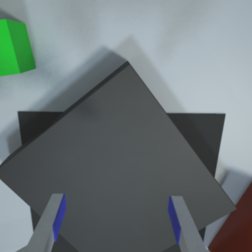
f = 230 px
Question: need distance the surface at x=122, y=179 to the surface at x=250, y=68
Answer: 177 mm

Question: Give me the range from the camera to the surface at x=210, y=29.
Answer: 236 mm

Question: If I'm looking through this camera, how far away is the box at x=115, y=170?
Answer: 237 mm

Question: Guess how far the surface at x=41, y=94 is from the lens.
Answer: 249 mm

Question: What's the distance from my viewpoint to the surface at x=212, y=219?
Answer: 263 mm

